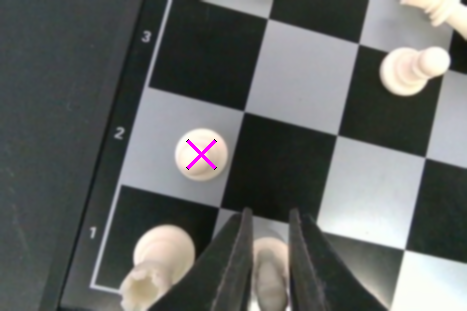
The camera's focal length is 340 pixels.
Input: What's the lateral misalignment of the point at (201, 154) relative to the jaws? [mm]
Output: Left: 18 millimeters.
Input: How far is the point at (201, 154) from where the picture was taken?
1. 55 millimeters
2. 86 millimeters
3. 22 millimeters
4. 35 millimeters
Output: 2
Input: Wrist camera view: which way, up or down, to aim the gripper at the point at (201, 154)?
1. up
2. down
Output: 1
